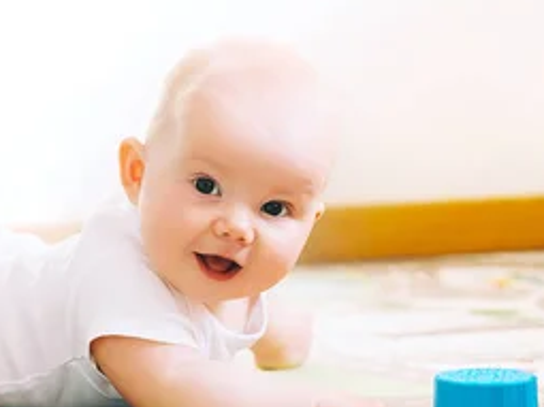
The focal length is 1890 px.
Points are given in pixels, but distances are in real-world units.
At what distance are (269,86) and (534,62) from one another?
112 centimetres

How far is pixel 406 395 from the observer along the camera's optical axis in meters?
1.43

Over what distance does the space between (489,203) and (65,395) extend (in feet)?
3.41

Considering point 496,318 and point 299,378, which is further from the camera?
point 496,318

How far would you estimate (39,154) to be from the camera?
2.11 metres

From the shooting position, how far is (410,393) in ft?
4.73

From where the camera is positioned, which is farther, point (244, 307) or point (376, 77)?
point (376, 77)

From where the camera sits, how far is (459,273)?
2.09m

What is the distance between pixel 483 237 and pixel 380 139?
6.8 inches

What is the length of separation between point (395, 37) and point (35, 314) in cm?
100

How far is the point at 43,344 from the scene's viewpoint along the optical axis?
133cm

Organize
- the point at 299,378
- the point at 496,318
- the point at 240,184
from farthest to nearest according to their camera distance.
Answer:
the point at 496,318, the point at 299,378, the point at 240,184

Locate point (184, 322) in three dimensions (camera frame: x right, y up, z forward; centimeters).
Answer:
(-6, -8, 126)

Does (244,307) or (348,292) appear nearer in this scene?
(244,307)

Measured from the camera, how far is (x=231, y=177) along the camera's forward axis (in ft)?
4.01

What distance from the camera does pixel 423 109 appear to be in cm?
227

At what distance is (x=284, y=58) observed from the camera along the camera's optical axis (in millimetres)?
1249

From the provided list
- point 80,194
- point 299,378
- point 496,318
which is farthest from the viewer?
point 80,194

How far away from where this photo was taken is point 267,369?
1.53 m

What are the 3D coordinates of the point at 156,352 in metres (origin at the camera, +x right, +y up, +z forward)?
(-0.08, -0.10, 1.25)

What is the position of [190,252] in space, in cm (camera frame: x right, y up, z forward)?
(-5, -3, 124)

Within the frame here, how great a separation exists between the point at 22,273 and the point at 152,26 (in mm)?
804

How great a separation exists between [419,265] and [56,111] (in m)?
0.45
